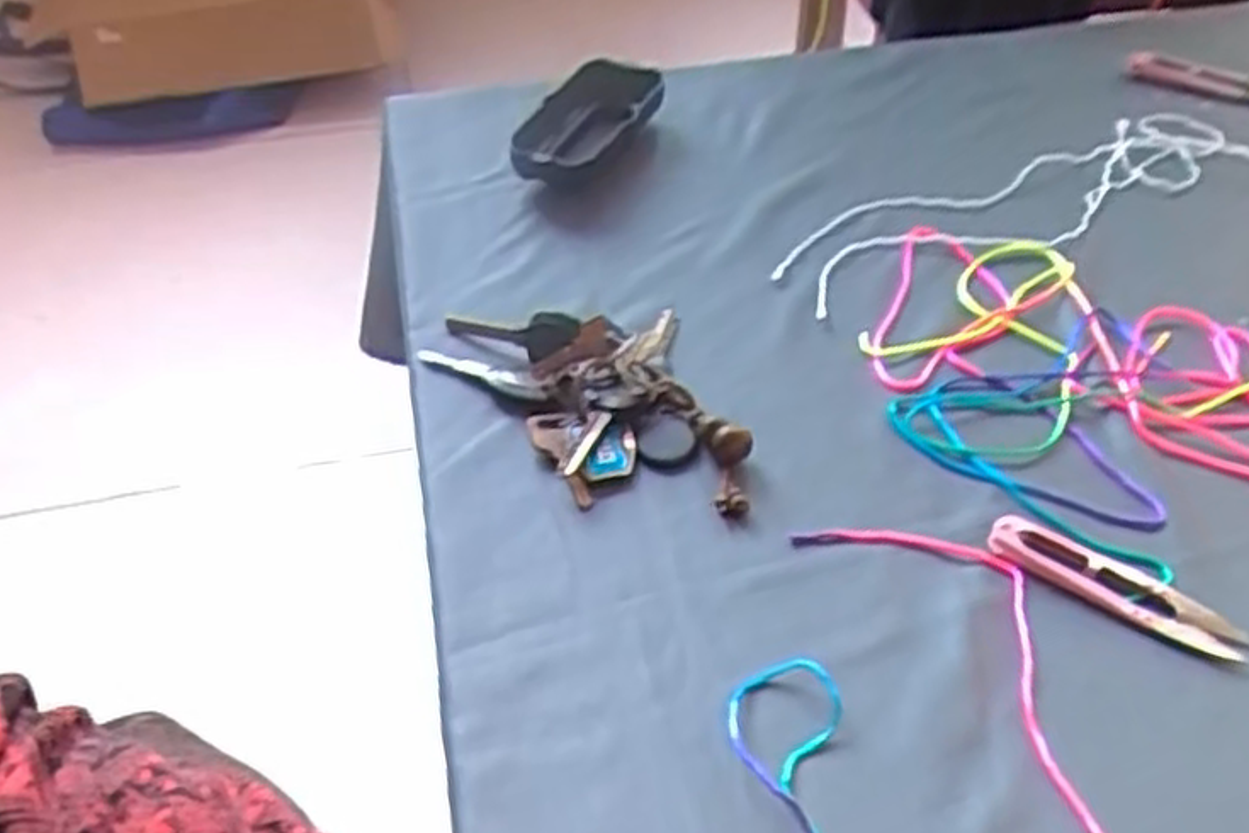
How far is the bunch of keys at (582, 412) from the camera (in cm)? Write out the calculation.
Endpoints: (417, 355), (749, 508)
True size ~ 16.2 cm
Size in the image = sqrt((749 - 417)**2 + (508 - 355)**2) = 366 px
Focal length ~ 1140 px
Depth = focal length * true size / size in the image = 1140 * 16.2 / 366 = 50.5 cm
